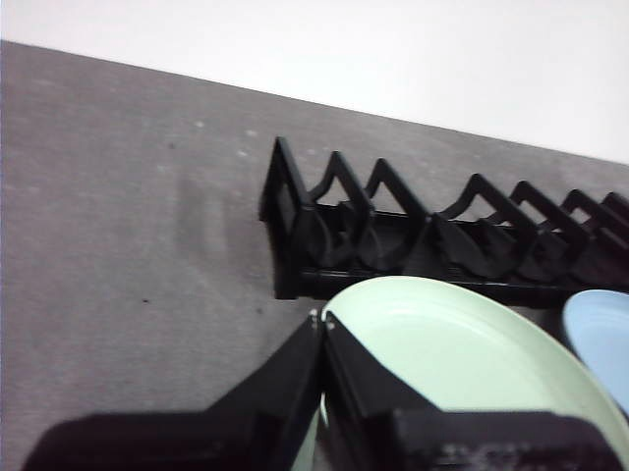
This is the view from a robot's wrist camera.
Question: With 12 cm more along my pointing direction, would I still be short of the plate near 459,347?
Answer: Yes

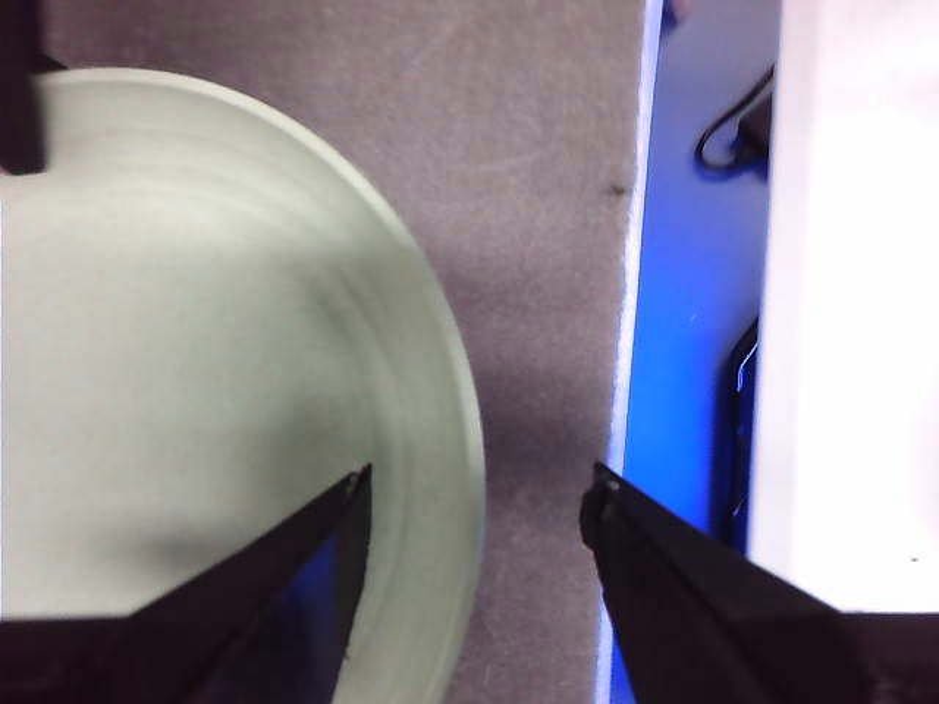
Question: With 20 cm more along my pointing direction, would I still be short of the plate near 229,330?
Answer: No

